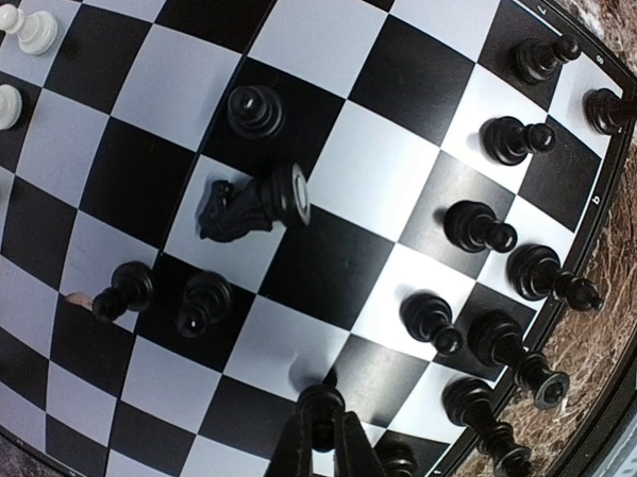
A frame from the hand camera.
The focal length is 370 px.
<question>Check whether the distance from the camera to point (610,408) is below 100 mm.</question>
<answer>No</answer>
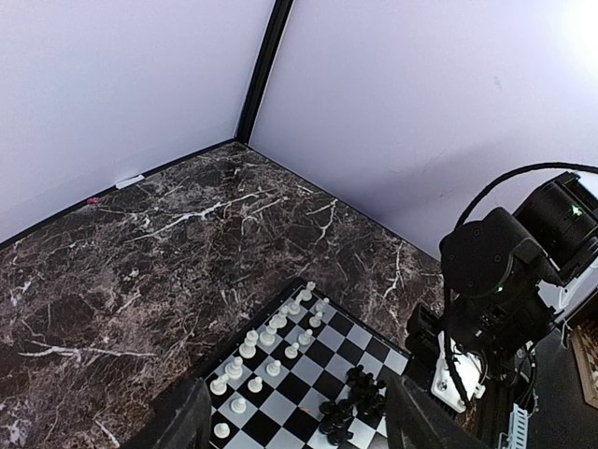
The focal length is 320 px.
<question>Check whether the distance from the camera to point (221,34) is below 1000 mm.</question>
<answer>Yes</answer>
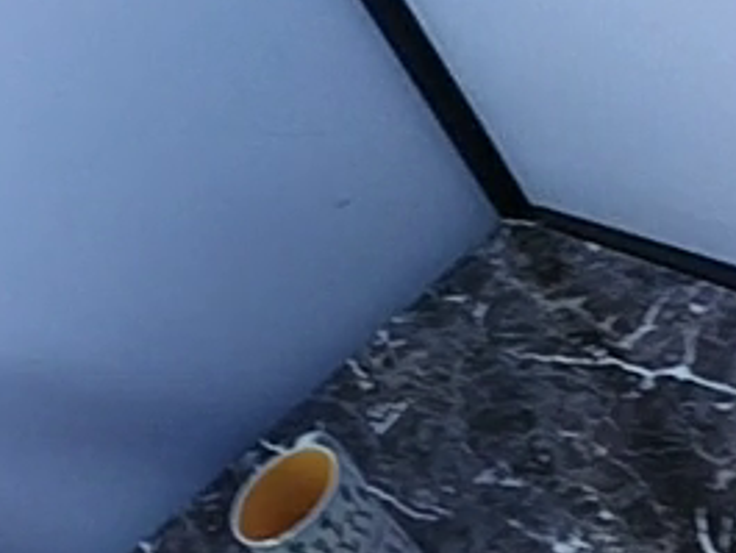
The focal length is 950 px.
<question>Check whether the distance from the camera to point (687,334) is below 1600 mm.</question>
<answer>Yes</answer>
